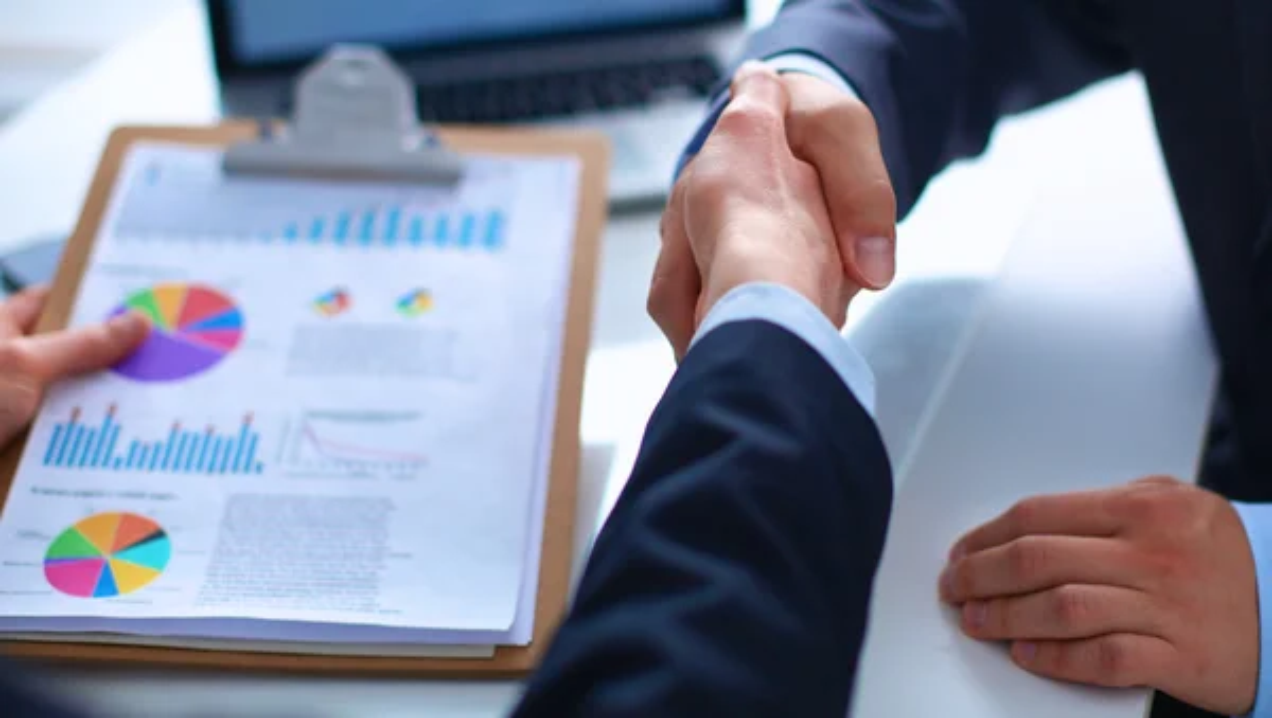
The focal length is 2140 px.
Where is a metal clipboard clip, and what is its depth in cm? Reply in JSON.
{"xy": [350, 128], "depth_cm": 110.1}
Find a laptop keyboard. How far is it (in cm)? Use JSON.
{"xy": [567, 92], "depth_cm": 126.1}
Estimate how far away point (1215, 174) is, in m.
1.101
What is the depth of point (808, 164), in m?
0.962
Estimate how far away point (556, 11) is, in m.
1.279
